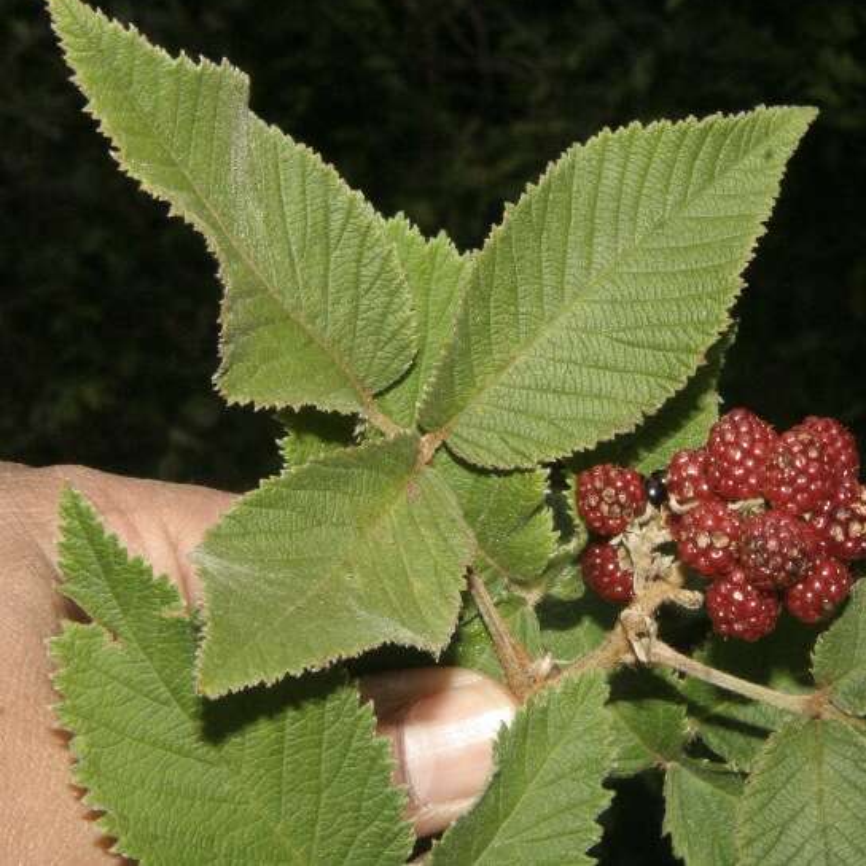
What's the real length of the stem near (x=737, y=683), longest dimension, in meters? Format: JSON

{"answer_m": 0.025}

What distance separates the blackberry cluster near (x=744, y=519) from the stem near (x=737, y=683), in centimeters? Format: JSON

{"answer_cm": 2.3}

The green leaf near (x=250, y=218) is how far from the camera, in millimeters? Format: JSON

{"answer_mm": 245}

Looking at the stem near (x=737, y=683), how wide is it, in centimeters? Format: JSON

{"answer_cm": 0.2}

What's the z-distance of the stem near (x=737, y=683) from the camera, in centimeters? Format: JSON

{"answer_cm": 25.9}

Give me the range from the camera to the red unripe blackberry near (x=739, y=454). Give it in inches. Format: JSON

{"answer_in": 10.0}

